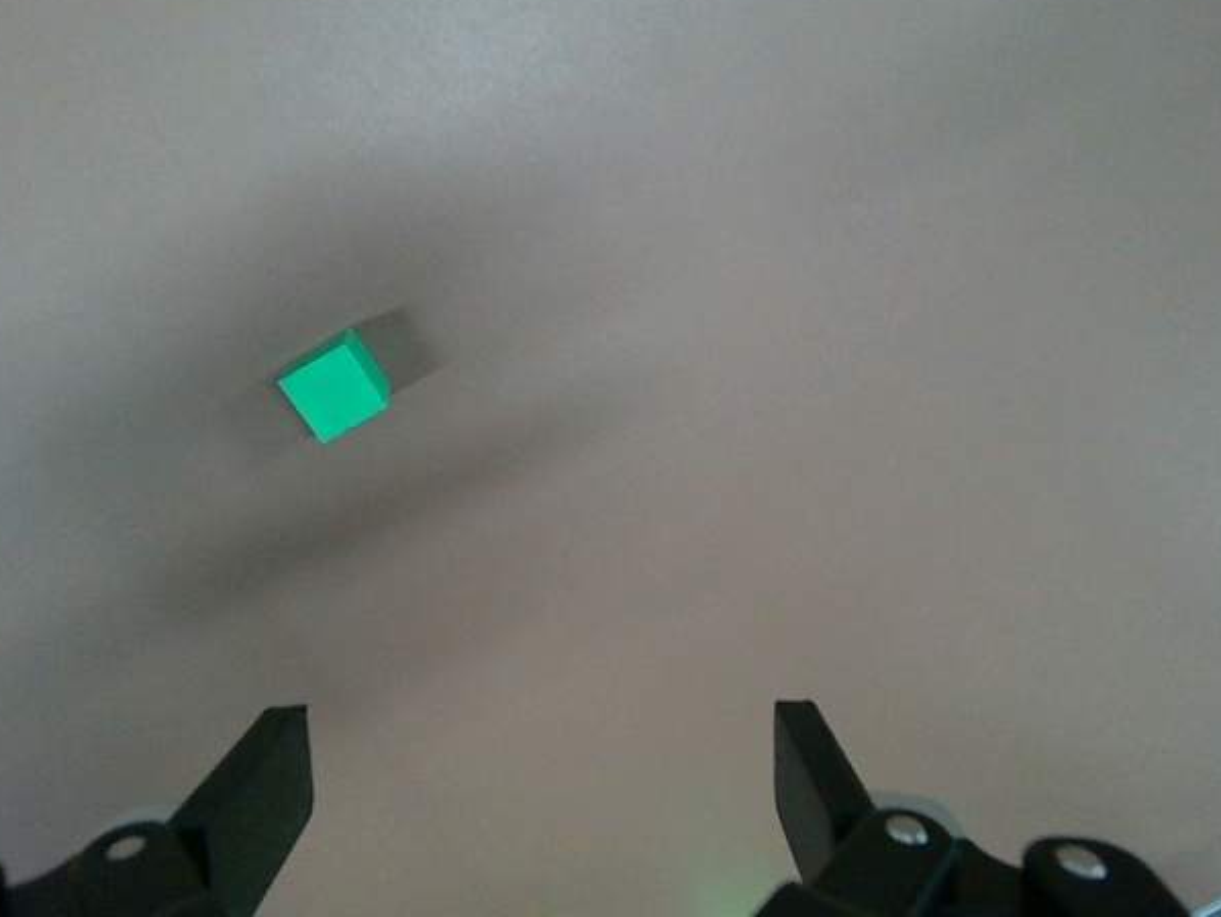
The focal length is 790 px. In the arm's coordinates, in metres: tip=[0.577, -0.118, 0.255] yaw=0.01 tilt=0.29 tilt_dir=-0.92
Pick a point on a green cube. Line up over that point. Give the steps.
Green cube: pixel (337, 387)
Going straight down, the gripper lands at: (481, 381)
Gap right in the image ≈ -0.065 m
Gap up in the image ≈ 0.012 m
Image right, in the arm's axes = (cos(yaw), sin(yaw)) = (cos(0.01), sin(0.01)) = (1.000, 0.010)
Image up, in the arm's axes = (-sin(yaw), cos(yaw)) = (-0.010, 1.000)
Move = gap right × image right + gap up × image up = -0.065 × (1.000, 0.010) + 0.012 × (-0.010, 1.000) = (-0.065, 0.011) m
New position = tip + move = (0.577, -0.118) + (-0.065, 0.011) = (0.512, -0.107) m
Distance to move = √((-0.065)² + 0.011²) = 0.066 m
Lined up to begin with (within 0.02 m)? 0.066 ≥ 0.02, so no
